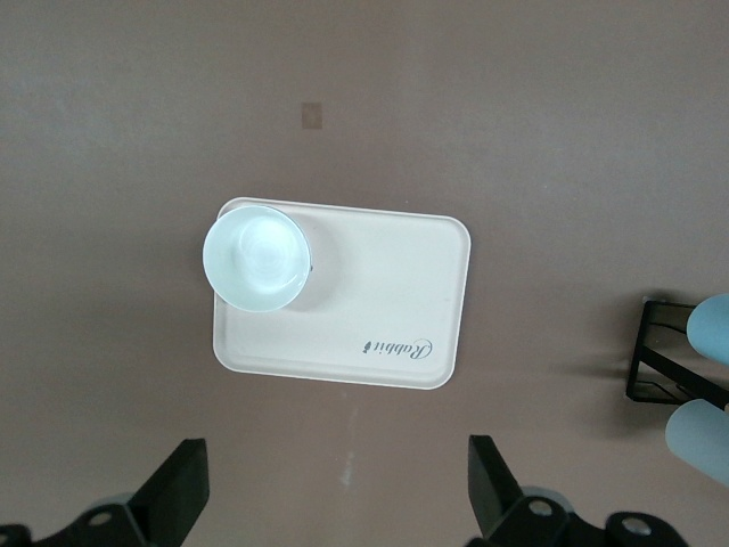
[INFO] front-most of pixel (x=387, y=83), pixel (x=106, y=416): Pixel (x=387, y=83).
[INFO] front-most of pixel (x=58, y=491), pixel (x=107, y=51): Pixel (x=107, y=51).
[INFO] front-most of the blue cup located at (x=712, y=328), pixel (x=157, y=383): The blue cup located at (x=712, y=328).
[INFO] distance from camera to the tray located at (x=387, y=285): 21.5 inches.
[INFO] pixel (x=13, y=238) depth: 21.5 inches.
